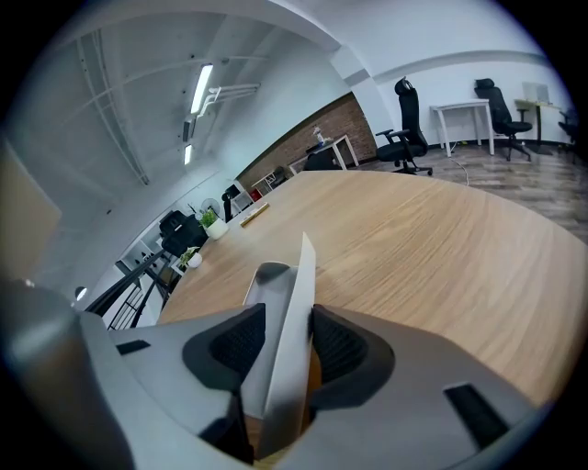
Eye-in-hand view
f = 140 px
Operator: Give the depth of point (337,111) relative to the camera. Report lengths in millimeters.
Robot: approximately 2067 mm
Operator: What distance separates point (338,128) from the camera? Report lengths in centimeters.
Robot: approximately 231.1 cm
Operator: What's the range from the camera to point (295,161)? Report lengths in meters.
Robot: approximately 2.674 m
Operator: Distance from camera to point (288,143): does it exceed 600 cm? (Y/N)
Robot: N
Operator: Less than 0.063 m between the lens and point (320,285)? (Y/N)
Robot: N
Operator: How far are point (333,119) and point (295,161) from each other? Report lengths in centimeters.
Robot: approximately 116.7 cm
